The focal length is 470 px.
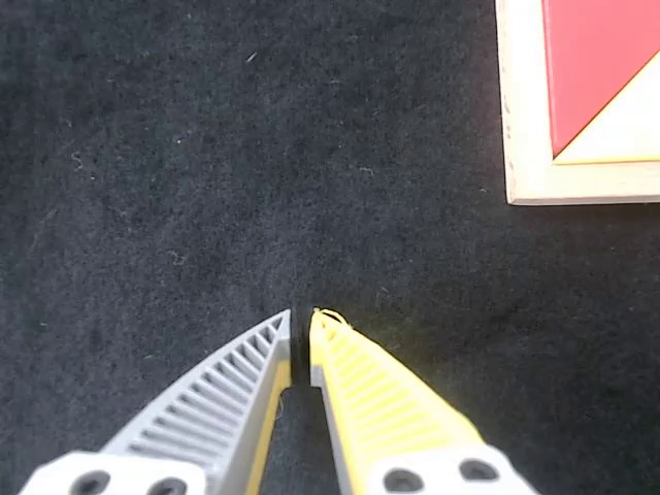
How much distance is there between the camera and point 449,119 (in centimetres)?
14.0

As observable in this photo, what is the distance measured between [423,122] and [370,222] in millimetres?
34

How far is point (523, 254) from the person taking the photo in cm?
13.4

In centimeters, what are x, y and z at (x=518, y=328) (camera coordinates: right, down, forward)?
(5.6, 2.4, 13.2)

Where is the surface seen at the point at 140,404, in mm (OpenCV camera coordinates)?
(-53, 49, 141)

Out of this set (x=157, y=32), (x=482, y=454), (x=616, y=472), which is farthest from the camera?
(x=157, y=32)

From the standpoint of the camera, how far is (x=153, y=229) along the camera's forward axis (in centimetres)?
14.6

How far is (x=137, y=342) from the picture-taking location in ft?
0.47

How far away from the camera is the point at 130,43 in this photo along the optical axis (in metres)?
0.15

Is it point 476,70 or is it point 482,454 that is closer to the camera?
point 482,454

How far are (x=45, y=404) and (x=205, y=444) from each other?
9.2 cm

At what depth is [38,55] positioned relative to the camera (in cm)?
15.7

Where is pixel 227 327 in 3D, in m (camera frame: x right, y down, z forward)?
(-0.027, 0.026, 0.140)

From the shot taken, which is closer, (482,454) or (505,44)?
(482,454)

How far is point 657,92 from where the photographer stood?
0.434ft

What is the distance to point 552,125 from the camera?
0.13 metres

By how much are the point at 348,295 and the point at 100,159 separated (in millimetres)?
90

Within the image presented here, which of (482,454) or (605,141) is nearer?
(482,454)

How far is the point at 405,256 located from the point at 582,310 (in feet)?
0.17

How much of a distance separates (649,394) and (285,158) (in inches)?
4.78

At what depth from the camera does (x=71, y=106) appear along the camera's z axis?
6.04 inches

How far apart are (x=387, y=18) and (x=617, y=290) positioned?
104 mm

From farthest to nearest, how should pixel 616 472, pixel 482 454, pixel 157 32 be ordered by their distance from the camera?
pixel 157 32 > pixel 616 472 > pixel 482 454
